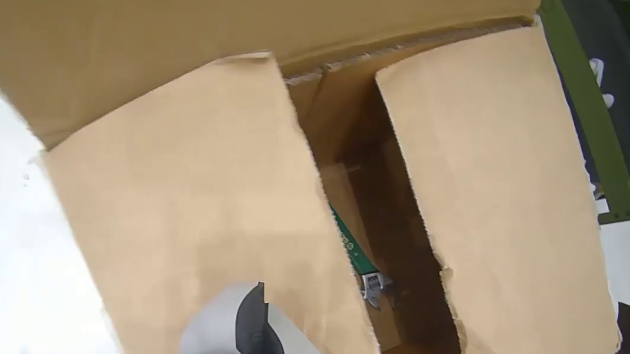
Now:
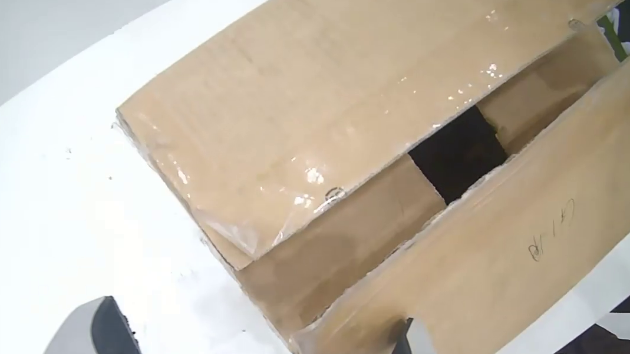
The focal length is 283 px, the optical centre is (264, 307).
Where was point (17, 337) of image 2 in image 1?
out of view
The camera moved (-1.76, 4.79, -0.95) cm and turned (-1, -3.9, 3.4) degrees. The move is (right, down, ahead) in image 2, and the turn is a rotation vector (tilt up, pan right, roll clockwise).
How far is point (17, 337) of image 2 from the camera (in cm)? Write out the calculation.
Match in image 1: out of view, so can't triangulate
Depth ≈ 31.2 cm
